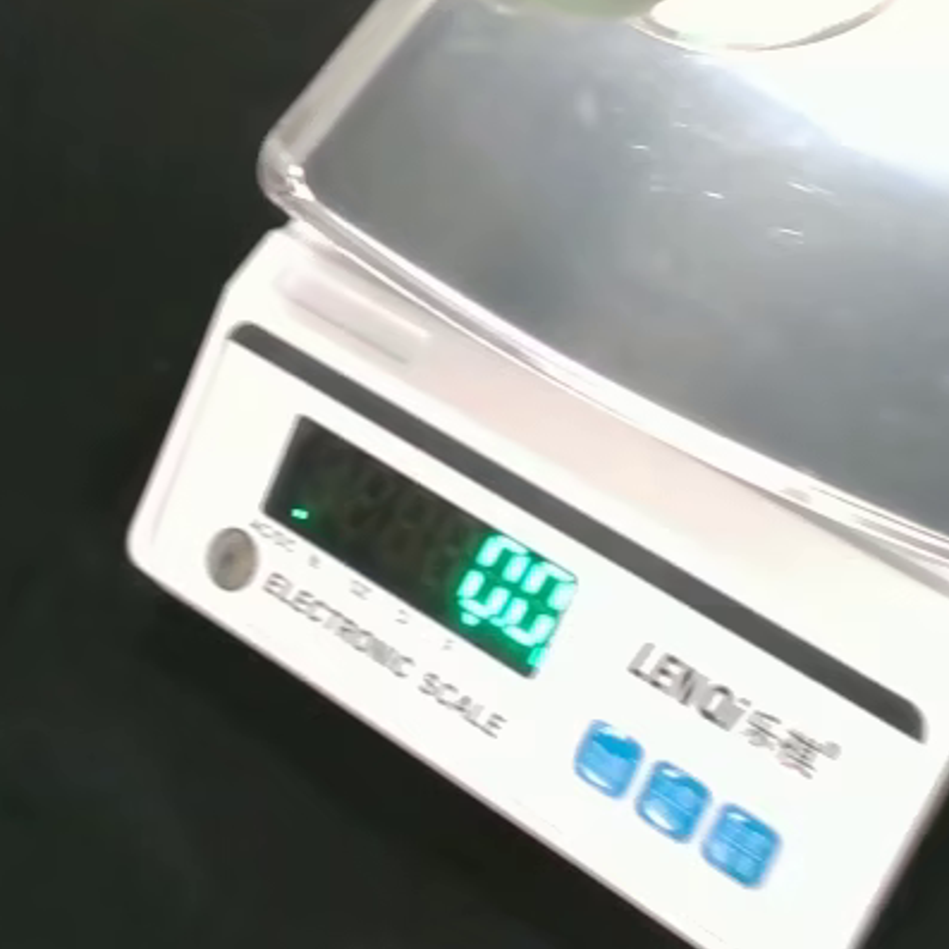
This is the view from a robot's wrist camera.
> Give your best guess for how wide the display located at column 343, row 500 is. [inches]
About 1.0 inches.
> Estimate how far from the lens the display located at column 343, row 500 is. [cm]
About 33.0 centimetres.
